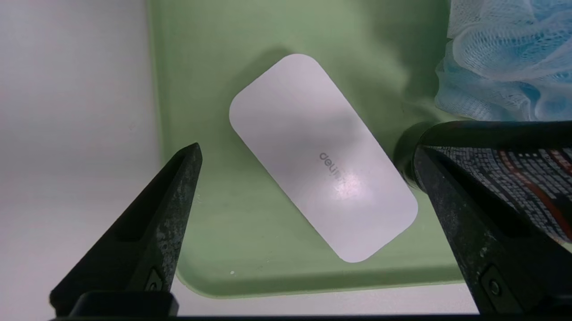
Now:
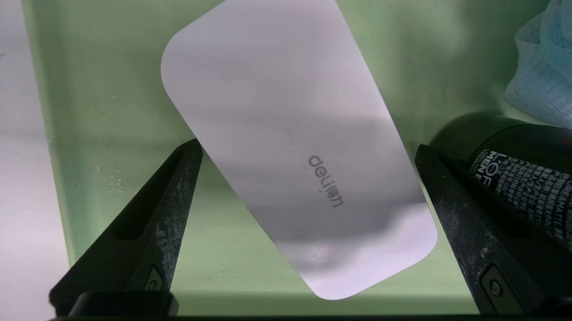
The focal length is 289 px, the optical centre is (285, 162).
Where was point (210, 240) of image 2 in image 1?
[259, 233]
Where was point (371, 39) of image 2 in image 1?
[347, 84]
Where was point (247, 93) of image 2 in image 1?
[277, 121]
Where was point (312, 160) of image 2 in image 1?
[321, 156]
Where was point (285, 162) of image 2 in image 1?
[304, 159]
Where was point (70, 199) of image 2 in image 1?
hidden
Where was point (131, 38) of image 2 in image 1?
[205, 104]
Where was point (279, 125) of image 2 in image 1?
[297, 137]
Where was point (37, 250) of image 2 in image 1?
hidden
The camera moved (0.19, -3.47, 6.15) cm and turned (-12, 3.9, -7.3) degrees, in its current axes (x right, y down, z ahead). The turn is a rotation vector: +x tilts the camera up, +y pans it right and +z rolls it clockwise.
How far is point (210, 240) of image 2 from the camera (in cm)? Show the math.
Same point in image 1: (259, 233)
Lens distortion: small
Corrected for the turn = (259, 233) rotated by (12, -3.9, 7.3) degrees = (235, 167)
Shift in y = 167 - 240 = -73 px
Pixels from centre = 167 - 162 = 5 px
Depth = (focal length * move down - pixels from centre * move ahead) / shift = (289 * (-3.47) - 5 * 6.15) / (-73) = (-1002.83 - 30.75) / (-73) = -1033.58 / (-73) = 14.2 cm
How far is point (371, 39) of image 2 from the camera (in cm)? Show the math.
Same point in image 1: (347, 84)
Lens distortion: small
Corrected for the turn = (347, 84) rotated by (12, -3.9, 7.3) degrees = (345, 24)
Shift in x = 345 - 371 = -26 px
Pixels from centre = 345 - 285 = 60 px
Depth = (focal length * move right - pixels from centre * move ahead) / shift = (289 * 0.19 - 60 * 6.15) / (-26) = (54.91 - 369) / (-26) = -314.09 / (-26) = 12.1 cm
